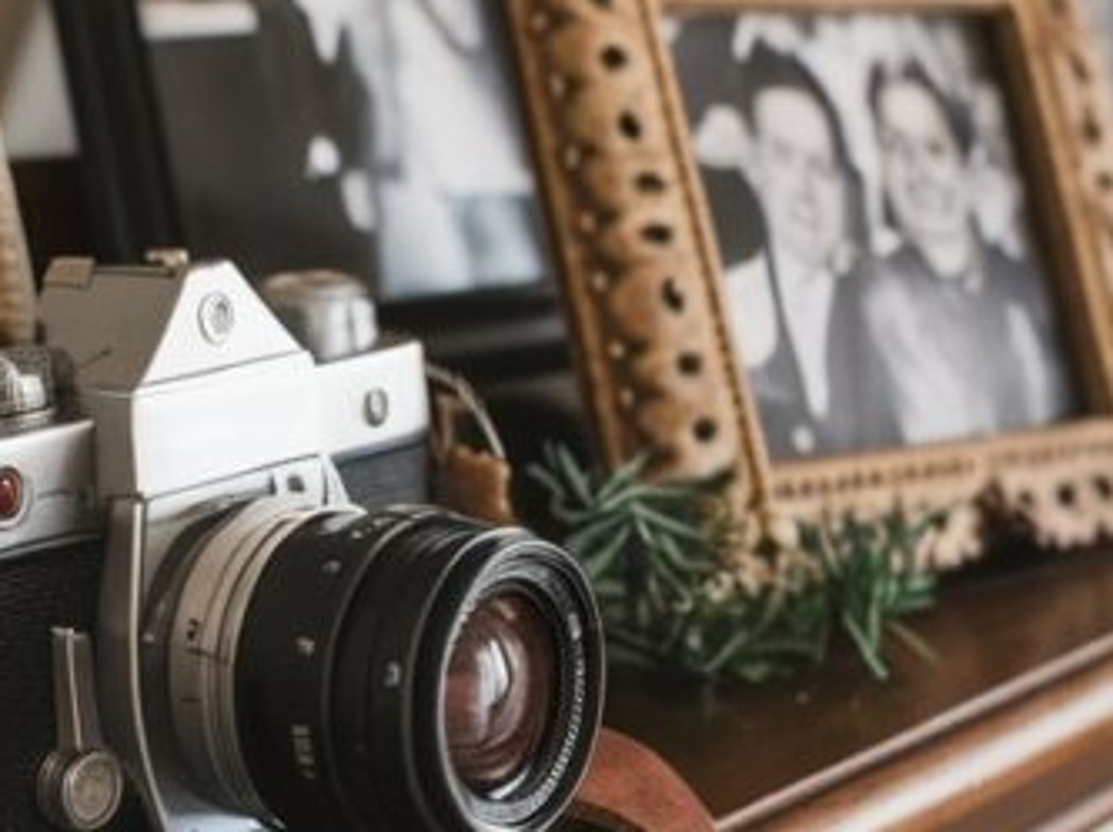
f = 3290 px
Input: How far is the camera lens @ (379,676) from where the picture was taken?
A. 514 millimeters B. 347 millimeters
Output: A
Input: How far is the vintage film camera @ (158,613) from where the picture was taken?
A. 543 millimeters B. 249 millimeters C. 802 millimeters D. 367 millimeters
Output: A
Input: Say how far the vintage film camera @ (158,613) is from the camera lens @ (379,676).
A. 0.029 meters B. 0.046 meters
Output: B
